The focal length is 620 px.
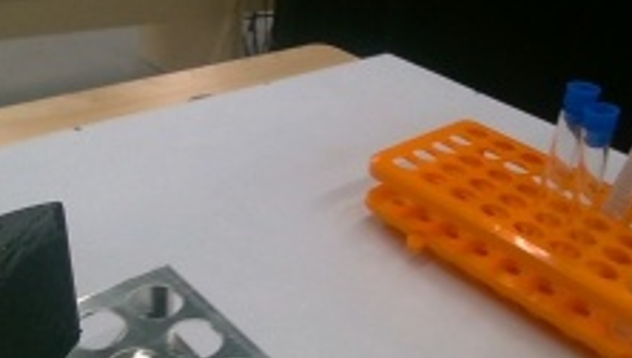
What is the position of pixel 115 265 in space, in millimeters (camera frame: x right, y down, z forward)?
(-113, 49, 344)

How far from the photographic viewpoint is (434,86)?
66.7 centimetres

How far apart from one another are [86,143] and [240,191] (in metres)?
0.126

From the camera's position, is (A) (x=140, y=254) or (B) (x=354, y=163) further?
(B) (x=354, y=163)

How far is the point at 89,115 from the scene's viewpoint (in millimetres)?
540

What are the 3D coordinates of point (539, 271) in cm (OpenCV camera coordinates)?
(12.1, 5.0, 33.3)

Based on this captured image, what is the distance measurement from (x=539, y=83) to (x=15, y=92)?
61.44 inches

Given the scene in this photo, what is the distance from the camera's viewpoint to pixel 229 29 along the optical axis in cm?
196.4

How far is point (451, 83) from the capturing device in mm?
679

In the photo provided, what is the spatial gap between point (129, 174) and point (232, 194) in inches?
2.89

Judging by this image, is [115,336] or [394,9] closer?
[115,336]

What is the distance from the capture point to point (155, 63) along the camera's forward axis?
2.260 metres

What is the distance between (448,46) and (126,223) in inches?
45.99

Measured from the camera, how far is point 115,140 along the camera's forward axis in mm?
468

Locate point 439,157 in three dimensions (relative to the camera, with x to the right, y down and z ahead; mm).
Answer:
(83, -14, 415)

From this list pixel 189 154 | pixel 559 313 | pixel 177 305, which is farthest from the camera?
pixel 189 154

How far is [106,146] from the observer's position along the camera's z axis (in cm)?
45.8

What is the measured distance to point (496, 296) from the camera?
37.0 cm

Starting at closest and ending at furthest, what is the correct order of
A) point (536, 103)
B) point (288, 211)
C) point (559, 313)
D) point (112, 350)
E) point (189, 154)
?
1. point (112, 350)
2. point (559, 313)
3. point (288, 211)
4. point (189, 154)
5. point (536, 103)

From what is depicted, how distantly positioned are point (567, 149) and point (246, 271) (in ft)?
0.630

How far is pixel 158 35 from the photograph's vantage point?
2.189 m

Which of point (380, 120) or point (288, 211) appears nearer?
point (288, 211)

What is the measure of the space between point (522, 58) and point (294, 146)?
932 millimetres
